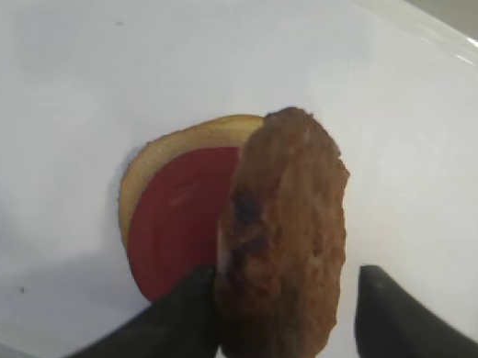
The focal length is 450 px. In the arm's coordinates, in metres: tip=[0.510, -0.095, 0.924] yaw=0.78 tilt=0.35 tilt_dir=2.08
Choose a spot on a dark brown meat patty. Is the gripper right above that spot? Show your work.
Dark brown meat patty: at (283, 248)
Going straight down, the gripper lands at: (289, 298)
Offset right in the picture ≈ -0.003 m
Offset up in the picture ≈ 0.016 m
Picture right, in the arm's axes = (cos(yaw), sin(yaw)) = (cos(0.78), sin(0.78)) = (0.711, 0.703)
Picture up, in the arm's axes = (-sin(yaw), cos(yaw)) = (-0.703, 0.711)
Move = offset right · picture right + offset up · picture up = -0.003 · (0.711, 0.703) + 0.016 · (-0.703, 0.711) = (-0.013, 0.009) m
Target = tip + move = (0.510, -0.095) + (-0.013, 0.009) = (0.497, -0.086) m
Length of the move = √((-0.013)² + 0.009²) = 0.016 m
Lined up (within 0.02 m)? 0.016 < 0.02, so yes
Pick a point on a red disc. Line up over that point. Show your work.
Red disc: at (178, 229)
Going straight down, the gripper lands at: (289, 298)
Offset right in the picture ≈ -0.039 m
Offset up in the picture ≈ 0.013 m
Picture right, in the arm's axes = (cos(yaw), sin(yaw)) = (cos(0.78), sin(0.78)) = (0.711, 0.703)
Picture up, in the arm's axes = (-sin(yaw), cos(yaw)) = (-0.703, 0.711)
Move = offset right · picture right + offset up · picture up = -0.039 · (0.711, 0.703) + 0.013 · (-0.703, 0.711) = (-0.037, -0.018) m
Target = tip + move = (0.510, -0.095) + (-0.037, -0.018) = (0.473, -0.113) m
Length of the move = √((-0.037)² + (-0.018)²) = 0.041 m
Already lined up (within 0.02 m)? 0.041 ≥ 0.02, so no
